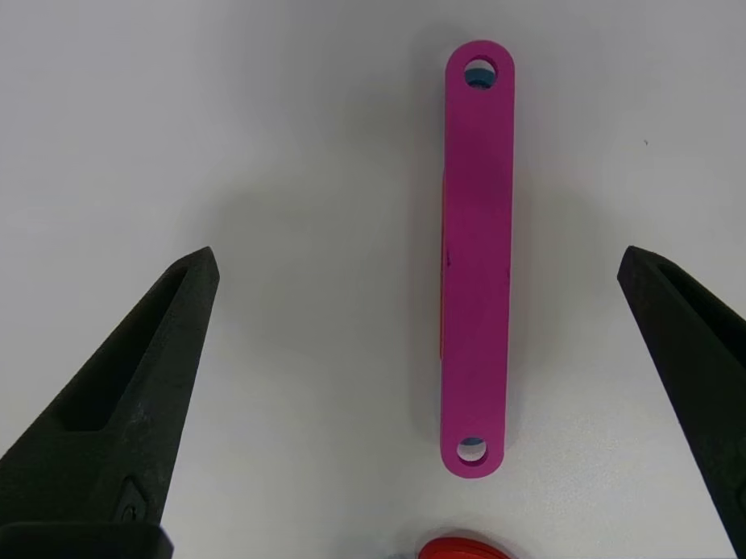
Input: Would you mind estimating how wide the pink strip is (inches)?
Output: around 0.8 inches
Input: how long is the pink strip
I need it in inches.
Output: around 5.1 inches
